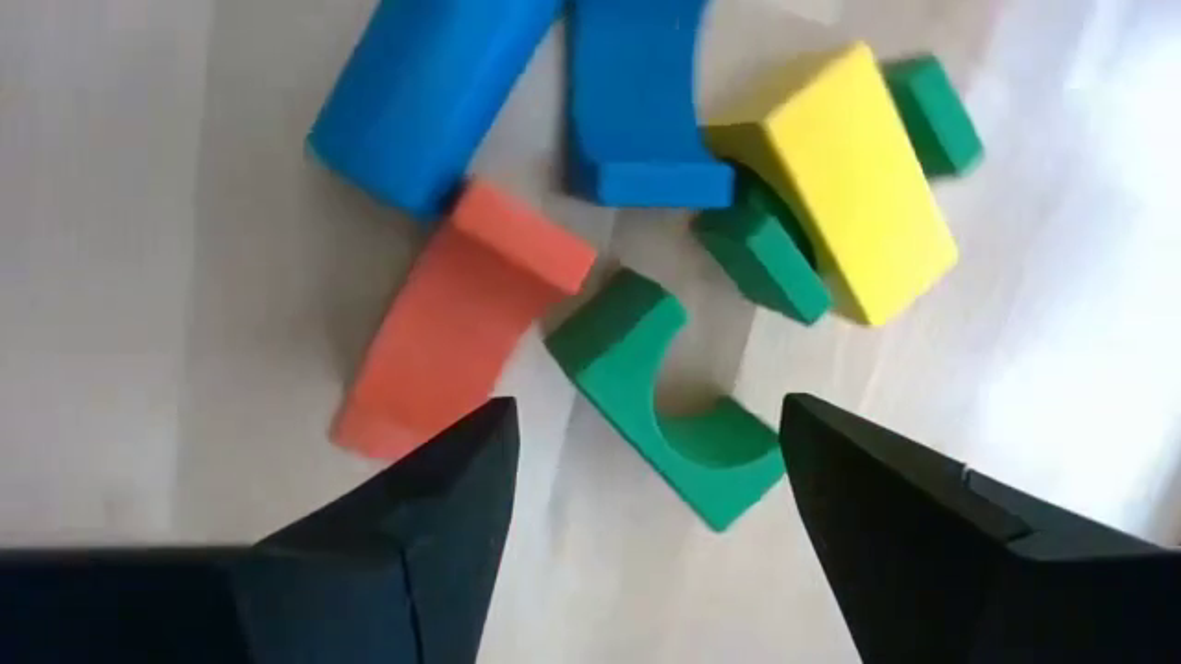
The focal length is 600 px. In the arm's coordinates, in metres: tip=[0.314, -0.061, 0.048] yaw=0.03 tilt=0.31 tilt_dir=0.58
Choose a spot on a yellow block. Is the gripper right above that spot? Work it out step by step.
Yellow block: at (814, 130)
Going straight down, the gripper lands at: (601, 393)
Gap right in the image ~ 0.045 m
Gap up in the image ~ 0.058 m
Image right, in the arm's axes = (cos(yaw), sin(yaw)) = (cos(0.03), sin(0.03)) = (1.000, 0.030)
Image up, in the arm's axes = (-sin(yaw), cos(yaw)) = (-0.030, 1.000)
Move = gap right * image right + gap up * image up = 0.045 * (1.000, 0.030) + 0.058 * (-0.030, 1.000) = (0.043, 0.059) m
Target = tip + move = (0.314, -0.061) + (0.043, 0.059) = (0.357, -0.002) m
Length of the move = sqrt(0.043**2 + 0.059**2) = 0.073 m
Lined up (within 0.02 m)? 0.073 >= 0.02, so no
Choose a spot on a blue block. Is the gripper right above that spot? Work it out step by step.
Blue block: at (445, 48)
Going straight down, the gripper lands at: (601, 393)
Gap right in the image ~ -0.032 m
Gap up in the image ~ 0.069 m
Image right, in the arm's axes = (cos(yaw), sin(yaw)) = (cos(0.03), sin(0.03)) = (1.000, 0.030)
Image up, in the arm's axes = (-sin(yaw), cos(yaw)) = (-0.030, 1.000)
Move = gap right * image right + gap up * image up = -0.032 * (1.000, 0.030) + 0.069 * (-0.030, 1.000) = (-0.034, 0.068) m
Target = tip + move = (0.314, -0.061) + (-0.034, 0.068) = (0.280, 0.007) m
Length of the move = sqrt((-0.034)**2 + 0.068**2) = 0.076 m
Lined up (within 0.02 m)? 0.076 >= 0.02, so no
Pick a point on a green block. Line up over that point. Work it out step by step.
Green block: at (949, 148)
Going straight down, the gripper lands at: (601, 393)
Gap right in the image ~ 0.085 m
Gap up in the image ~ 0.055 m
Image right, in the arm's axes = (cos(yaw), sin(yaw)) = (cos(0.03), sin(0.03)) = (1.000, 0.030)
Image up, in the arm's axes = (-sin(yaw), cos(yaw)) = (-0.030, 1.000)
Move = gap right * image right + gap up * image up = 0.085 * (1.000, 0.030) + 0.055 * (-0.030, 1.000) = (0.083, 0.058) m
Target = tip + move = (0.314, -0.061) + (0.083, 0.058) = (0.397, -0.003) m
Length of the move = sqrt(0.083**2 + 0.058**2) = 0.101 m
Lined up already (within 0.02 m)? 0.101 >= 0.02, so no
